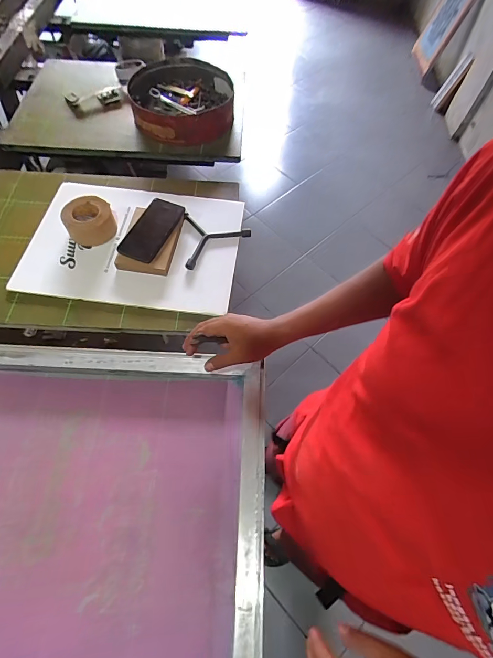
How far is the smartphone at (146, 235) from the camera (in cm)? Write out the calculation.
Edge pixels: (170, 202), (131, 259)
Physical size across the view ~ 14.1 cm
Apparent size = sqrt((170 - 131)**2 + (259 - 202)**2) = 69 px
Focal length ~ 350 px
Distance from the camera = focal length * physical size / apparent size = 350 * 14.1 / 69 = 71.5 cm
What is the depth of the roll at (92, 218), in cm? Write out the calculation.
Edge pixels: (78, 197), (98, 246)
Physical size across the view ~ 11.0 cm
Apparent size = sqrt((98 - 78)**2 + (246 - 197)**2) = 53 px
Distance from the camera = focal length * physical size / apparent size = 350 * 11.0 / 53 = 72.6 cm
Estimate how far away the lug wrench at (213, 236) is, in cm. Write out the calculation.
Edge pixels: (186, 268), (251, 229)
Physical size across the view ~ 16.0 cm
Apparent size = sqrt((251 - 186)**2 + (268 - 229)**2) = 76 px
Distance from the camera = focal length * physical size / apparent size = 350 * 16.0 / 76 = 73.7 cm
